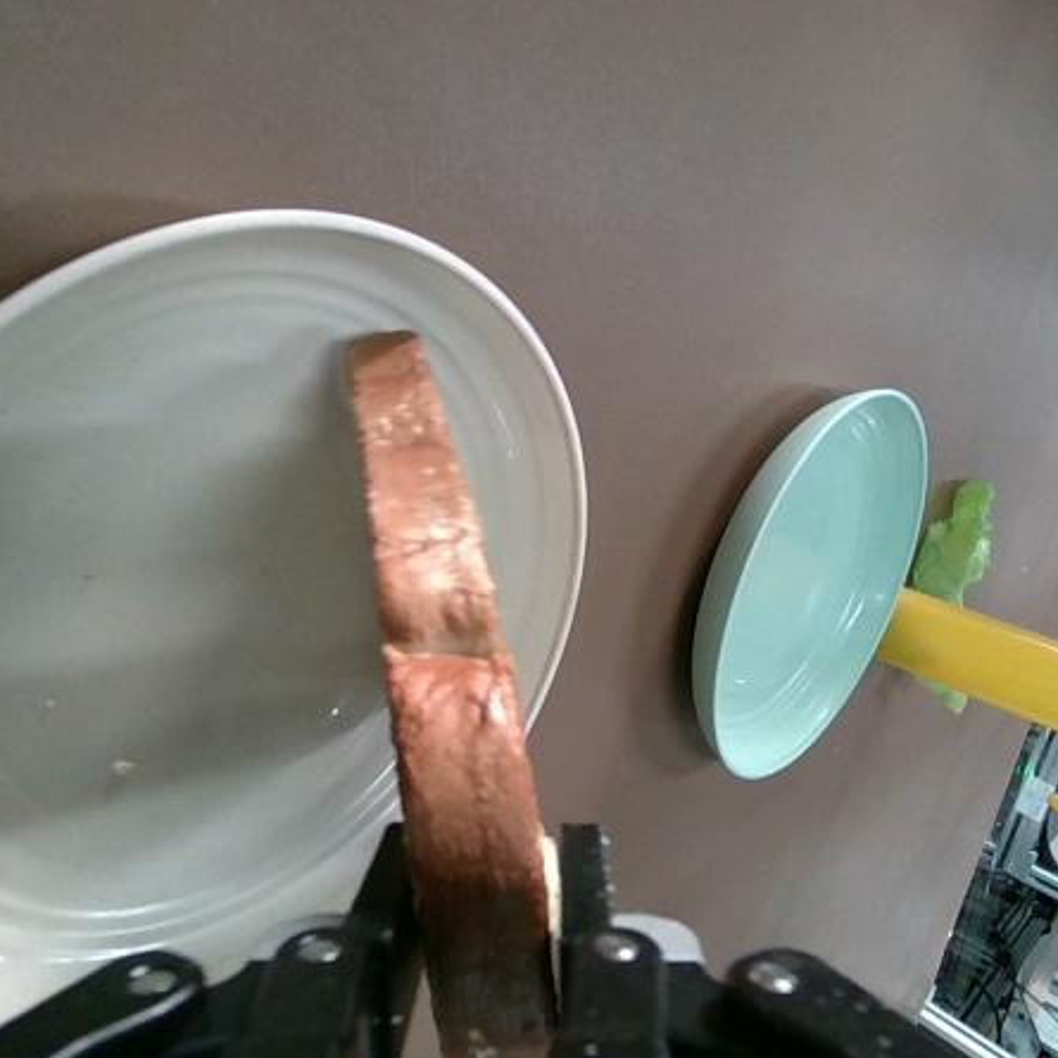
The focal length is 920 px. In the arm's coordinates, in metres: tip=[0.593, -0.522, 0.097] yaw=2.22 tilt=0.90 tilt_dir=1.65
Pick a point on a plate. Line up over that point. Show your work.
Plate: pixel (96, 664)
Spot straight below the gripper: (213, 653)
Error right in the picture: about -0.026 m
Error up in the picture: about 0.012 m
Picture right, in the arm's axes = (cos(yaw), sin(yaw)) = (cos(2.22), sin(2.22)) = (-0.605, 0.797)
Picture up, in the arm's axes = (-sin(yaw), cos(yaw)) = (-0.797, -0.605)
Move = error right * picture right + error up * picture up = -0.026 * (-0.605, 0.797) + 0.012 * (-0.797, -0.605) = (0.006, -0.028) m
Target = tip + move = (0.593, -0.522) + (0.006, -0.028) = (0.599, -0.550) m
Distance to move = sqrt(0.006^2 + (-0.028)^2) = 0.029 m
Lined up to begin with (within 0.02 m)? 0.029 >= 0.02, so no
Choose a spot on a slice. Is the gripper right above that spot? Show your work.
Slice: pixel (441, 638)
Spot straight below the gripper: (213, 653)
Error right in the picture: about 0.002 m
Error up in the picture: about 0.046 m
Picture right, in the arm's axes = (cos(yaw), sin(yaw)) = (cos(2.22), sin(2.22)) = (-0.605, 0.797)
Picture up, in the arm's axes = (-sin(yaw), cos(yaw)) = (-0.797, -0.605)
Move = error right * picture right + error up * picture up = 0.002 * (-0.605, 0.797) + 0.046 * (-0.797, -0.605) = (-0.038, -0.026) m
Target = tip + move = (0.593, -0.522) + (-0.038, -0.026) = (0.555, -0.548) m
Distance to move = sqrt((-0.038)^2 + (-0.026)^2) = 0.046 m
Lined up (within 0.02 m)? 0.046 >= 0.02, so no
